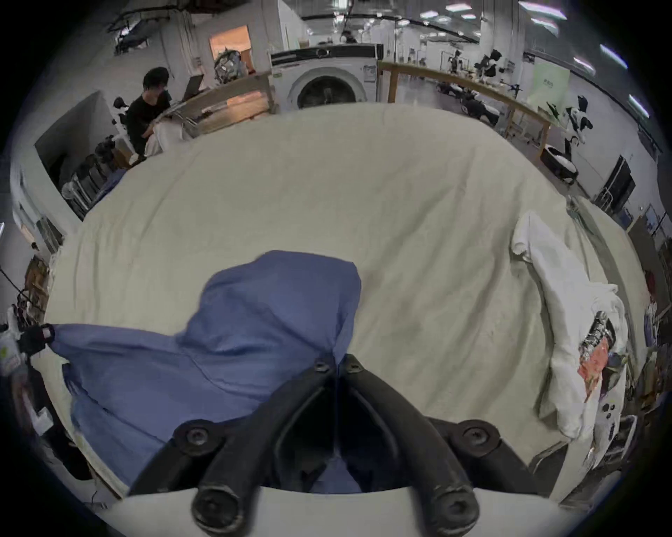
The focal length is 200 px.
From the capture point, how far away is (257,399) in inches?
6.21

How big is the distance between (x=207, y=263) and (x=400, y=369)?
26.5cm

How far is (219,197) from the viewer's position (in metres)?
0.302

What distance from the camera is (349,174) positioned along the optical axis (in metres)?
0.300

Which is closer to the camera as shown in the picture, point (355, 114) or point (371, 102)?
point (355, 114)

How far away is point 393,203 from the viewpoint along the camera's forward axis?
26.0 cm

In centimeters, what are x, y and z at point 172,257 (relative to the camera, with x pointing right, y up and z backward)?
(-25.7, 1.8, -24.4)

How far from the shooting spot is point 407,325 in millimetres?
181

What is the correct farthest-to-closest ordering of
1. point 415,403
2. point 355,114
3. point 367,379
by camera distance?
point 355,114 → point 415,403 → point 367,379

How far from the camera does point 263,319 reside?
0.189 meters

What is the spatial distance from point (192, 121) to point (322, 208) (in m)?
1.706

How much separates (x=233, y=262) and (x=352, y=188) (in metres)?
0.197

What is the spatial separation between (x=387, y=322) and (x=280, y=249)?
0.488ft

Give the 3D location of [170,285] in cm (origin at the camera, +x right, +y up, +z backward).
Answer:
(-23.6, -2.4, -22.0)

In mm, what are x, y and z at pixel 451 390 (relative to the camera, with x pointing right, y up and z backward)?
(110, -116, -145)

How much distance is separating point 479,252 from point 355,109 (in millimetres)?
574

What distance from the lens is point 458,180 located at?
28.6 centimetres

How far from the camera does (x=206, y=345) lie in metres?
0.177

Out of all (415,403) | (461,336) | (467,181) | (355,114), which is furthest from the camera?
(355,114)

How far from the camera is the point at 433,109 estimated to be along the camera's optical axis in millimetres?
539

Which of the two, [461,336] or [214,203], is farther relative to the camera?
[214,203]

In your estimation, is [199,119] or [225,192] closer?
[225,192]
